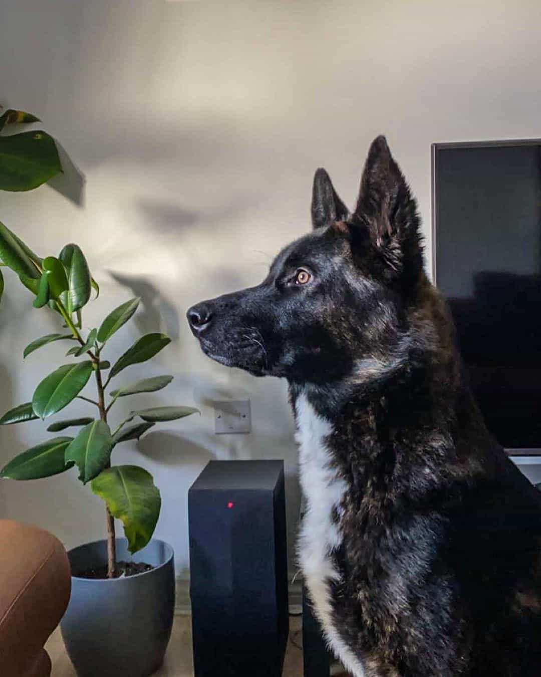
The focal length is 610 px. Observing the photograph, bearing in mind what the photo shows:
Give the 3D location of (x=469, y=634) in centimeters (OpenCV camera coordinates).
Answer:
(29, 43, 88)

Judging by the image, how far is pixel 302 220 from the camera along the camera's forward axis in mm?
1879

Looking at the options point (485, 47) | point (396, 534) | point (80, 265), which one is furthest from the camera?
point (485, 47)

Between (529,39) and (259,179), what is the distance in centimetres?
88

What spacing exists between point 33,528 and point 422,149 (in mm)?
1451

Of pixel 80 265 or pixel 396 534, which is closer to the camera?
pixel 396 534

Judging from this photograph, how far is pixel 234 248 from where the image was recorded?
6.23ft

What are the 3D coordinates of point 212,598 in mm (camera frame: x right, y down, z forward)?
(-140, 621, 1463)

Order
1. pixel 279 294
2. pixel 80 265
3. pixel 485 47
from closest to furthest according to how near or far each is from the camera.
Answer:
pixel 279 294
pixel 80 265
pixel 485 47

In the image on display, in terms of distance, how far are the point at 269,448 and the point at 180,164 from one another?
0.93m

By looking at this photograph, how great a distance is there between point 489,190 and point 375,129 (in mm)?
411

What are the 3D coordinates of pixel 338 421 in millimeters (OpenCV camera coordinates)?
(117, 143, 1050)

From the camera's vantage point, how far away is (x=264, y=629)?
1.45 metres

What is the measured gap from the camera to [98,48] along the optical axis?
1.88 m

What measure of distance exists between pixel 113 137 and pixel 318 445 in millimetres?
1293

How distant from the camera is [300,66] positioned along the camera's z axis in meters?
1.83

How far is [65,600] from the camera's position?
49.6 inches

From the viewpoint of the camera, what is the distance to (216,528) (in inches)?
57.3

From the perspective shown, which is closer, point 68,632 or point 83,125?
point 68,632

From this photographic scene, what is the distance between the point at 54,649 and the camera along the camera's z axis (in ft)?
5.93

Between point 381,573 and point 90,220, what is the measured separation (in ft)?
4.73

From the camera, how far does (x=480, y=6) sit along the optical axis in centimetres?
178

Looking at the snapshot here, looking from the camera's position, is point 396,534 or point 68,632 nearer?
point 396,534
